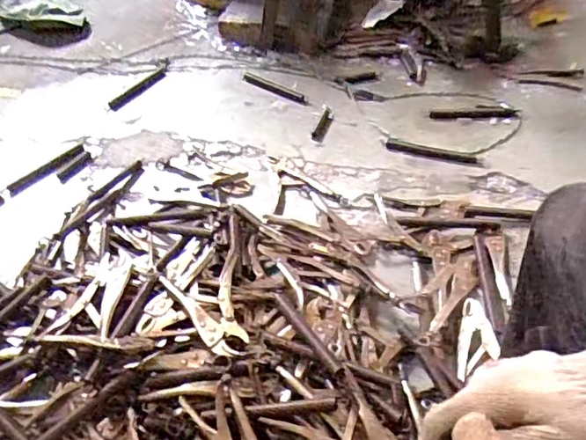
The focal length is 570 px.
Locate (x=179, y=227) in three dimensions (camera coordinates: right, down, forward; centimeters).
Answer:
(-22.6, 1.5, 113.9)

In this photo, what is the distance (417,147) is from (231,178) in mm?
424

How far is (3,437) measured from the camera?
33.14 inches

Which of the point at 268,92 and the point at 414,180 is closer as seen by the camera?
the point at 414,180

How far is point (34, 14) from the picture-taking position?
182.9 centimetres

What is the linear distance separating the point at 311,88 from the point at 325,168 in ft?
1.054

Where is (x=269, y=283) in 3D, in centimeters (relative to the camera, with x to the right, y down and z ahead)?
(-4.0, 10.9, 97.7)

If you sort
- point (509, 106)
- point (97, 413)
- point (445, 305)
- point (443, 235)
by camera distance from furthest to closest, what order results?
1. point (509, 106)
2. point (443, 235)
3. point (445, 305)
4. point (97, 413)

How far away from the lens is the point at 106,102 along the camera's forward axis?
5.069 feet

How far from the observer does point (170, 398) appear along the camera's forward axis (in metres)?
0.831

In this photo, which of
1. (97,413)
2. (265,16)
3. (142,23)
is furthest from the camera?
(142,23)

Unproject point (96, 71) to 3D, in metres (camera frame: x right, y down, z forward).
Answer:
(-0.577, -0.435, 1.673)

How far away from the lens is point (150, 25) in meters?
1.797

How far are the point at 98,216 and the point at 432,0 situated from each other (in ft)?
3.616

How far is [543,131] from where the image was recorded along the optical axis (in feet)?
4.302

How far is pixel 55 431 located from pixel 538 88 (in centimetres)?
127.4

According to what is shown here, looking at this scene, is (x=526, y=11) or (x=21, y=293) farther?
(x=526, y=11)

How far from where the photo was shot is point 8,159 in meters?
1.397

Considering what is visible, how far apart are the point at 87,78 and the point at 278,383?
1.191 metres

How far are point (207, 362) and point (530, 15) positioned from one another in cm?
141.8

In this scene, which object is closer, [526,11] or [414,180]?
[414,180]

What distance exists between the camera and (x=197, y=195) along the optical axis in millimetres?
1230

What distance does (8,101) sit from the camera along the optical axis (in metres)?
1.589
